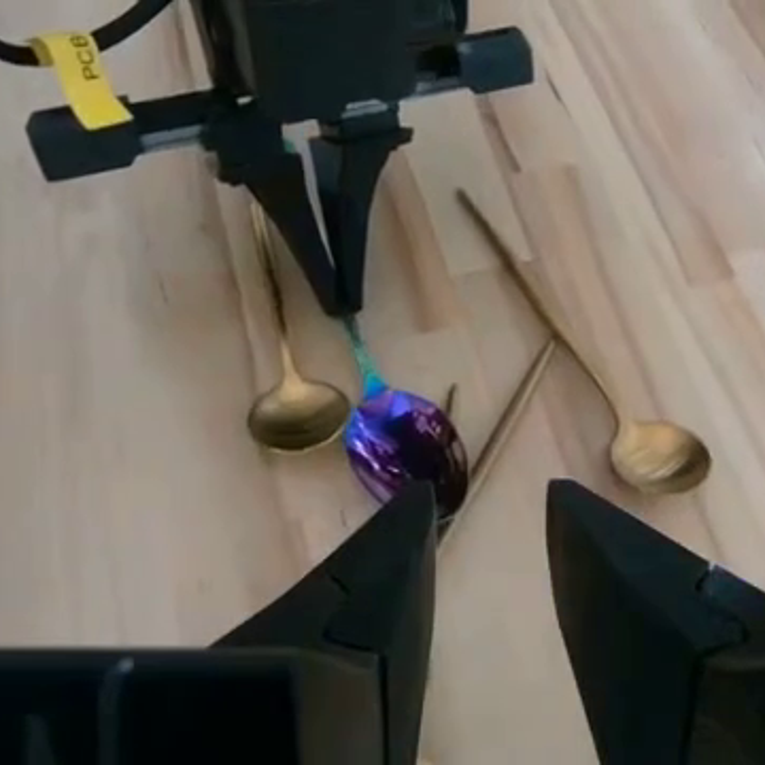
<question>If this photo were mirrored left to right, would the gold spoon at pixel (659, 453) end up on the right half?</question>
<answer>no</answer>
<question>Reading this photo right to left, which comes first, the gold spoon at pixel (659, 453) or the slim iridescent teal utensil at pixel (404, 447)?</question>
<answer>the gold spoon</answer>
